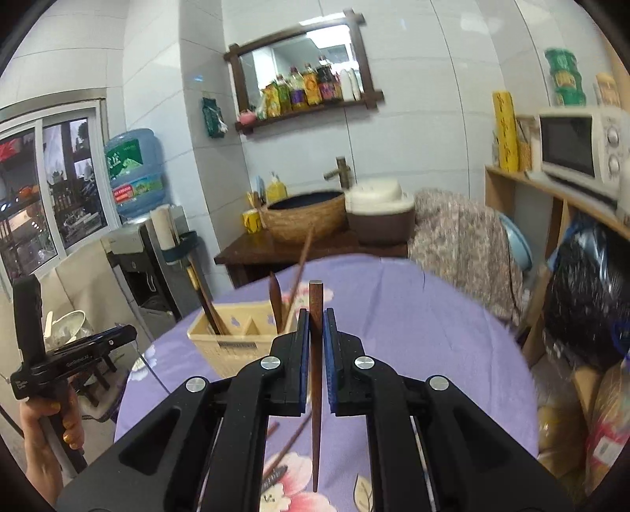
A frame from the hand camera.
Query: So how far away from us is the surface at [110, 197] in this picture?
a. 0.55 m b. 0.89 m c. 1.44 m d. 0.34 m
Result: b.
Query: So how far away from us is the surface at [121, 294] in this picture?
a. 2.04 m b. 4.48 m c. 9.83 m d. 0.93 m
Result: d.
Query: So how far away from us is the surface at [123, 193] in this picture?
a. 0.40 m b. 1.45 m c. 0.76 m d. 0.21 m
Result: c.
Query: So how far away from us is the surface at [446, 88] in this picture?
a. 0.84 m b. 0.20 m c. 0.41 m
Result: a.
